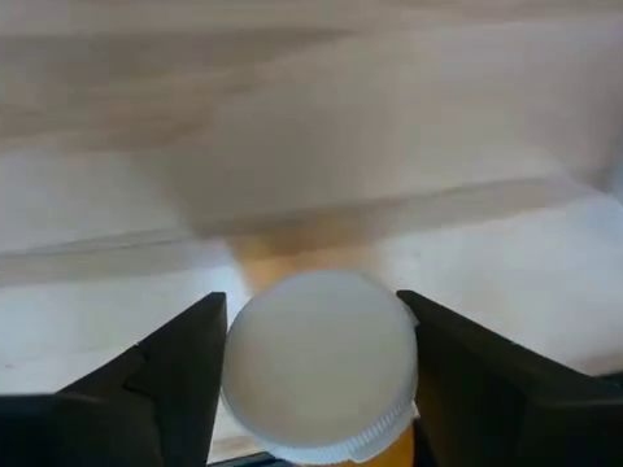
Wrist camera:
Camera-to-spot at (195, 43) range?
In camera coordinates, the spot at (195, 43) has a depth of 3.2 inches.

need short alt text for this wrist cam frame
Gripper holding a white-capped orange container

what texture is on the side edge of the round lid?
fine ridges

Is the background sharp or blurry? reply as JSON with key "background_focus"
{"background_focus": "blurry"}

